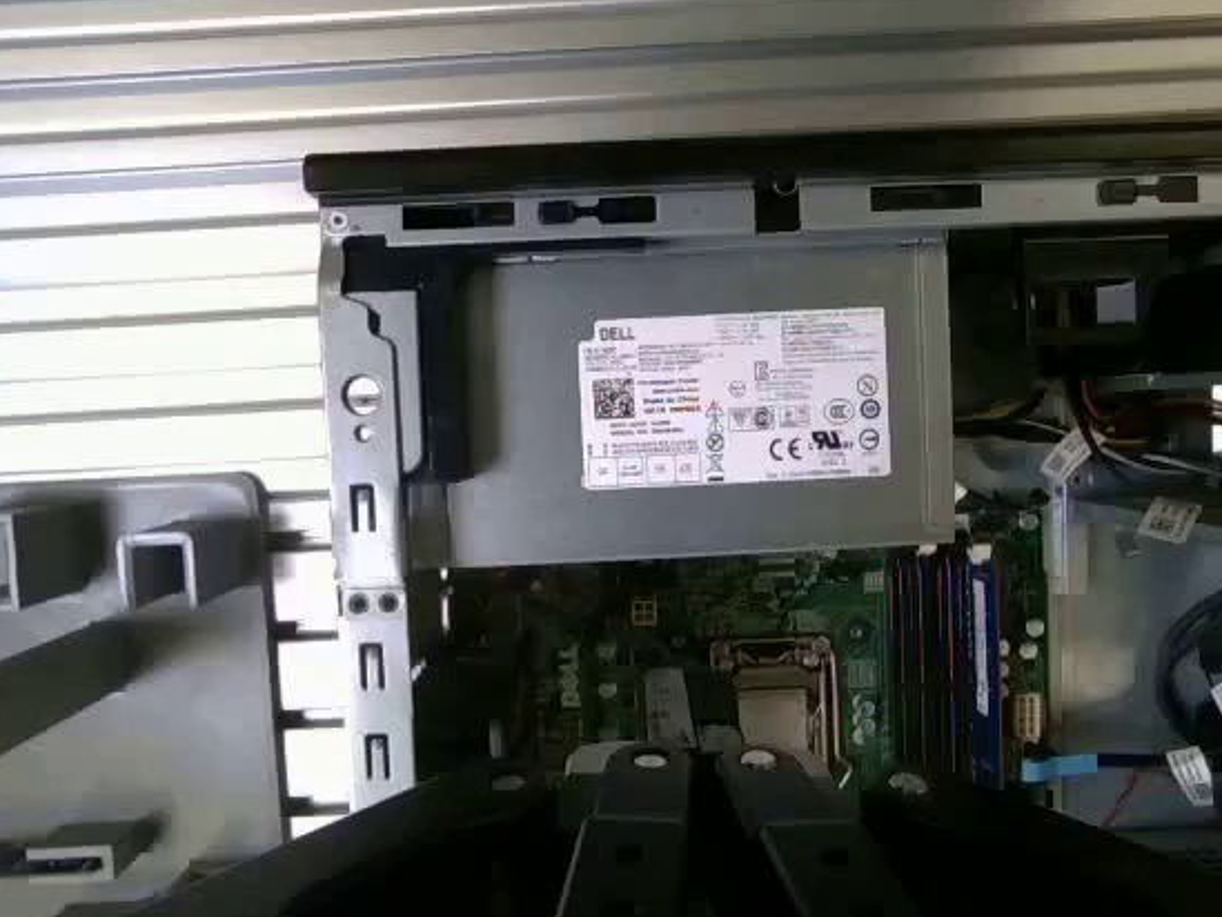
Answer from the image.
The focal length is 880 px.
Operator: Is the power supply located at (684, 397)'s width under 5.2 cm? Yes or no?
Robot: no
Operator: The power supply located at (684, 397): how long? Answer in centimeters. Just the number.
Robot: 12
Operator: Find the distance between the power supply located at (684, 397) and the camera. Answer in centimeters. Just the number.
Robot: 22
